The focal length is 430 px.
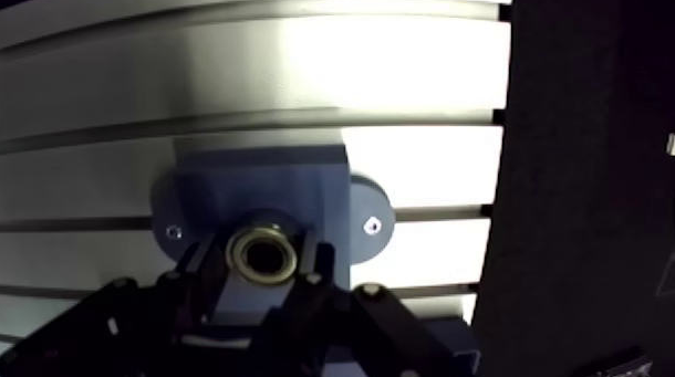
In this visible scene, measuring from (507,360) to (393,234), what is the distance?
170.1 centimetres

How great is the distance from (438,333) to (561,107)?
3.831 ft

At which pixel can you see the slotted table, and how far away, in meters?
[302, 64], 0.176 meters

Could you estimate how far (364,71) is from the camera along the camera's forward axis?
17.8 cm

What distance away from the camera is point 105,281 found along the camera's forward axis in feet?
0.717

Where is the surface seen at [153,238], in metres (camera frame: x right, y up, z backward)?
(-0.097, -0.026, -0.207)

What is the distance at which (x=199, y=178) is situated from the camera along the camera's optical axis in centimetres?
16.9

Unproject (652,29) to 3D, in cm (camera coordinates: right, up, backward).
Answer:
(102.9, 53.6, -103.6)

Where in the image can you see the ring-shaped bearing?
[239,251]

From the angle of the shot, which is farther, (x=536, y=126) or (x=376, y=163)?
(x=536, y=126)

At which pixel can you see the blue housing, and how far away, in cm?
[266,179], 17.0 cm

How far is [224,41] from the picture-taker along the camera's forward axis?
169 mm

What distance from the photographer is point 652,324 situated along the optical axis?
1606 millimetres

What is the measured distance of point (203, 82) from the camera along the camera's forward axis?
0.176 meters

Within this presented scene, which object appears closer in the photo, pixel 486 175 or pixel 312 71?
pixel 312 71

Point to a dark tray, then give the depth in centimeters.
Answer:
[591, 152], 121.7 centimeters

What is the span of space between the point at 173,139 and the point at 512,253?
1382mm

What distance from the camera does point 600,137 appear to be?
1196 millimetres

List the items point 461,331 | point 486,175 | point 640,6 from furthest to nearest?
point 640,6 > point 461,331 > point 486,175

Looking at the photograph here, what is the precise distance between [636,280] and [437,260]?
1.796 m

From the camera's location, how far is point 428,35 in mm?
172
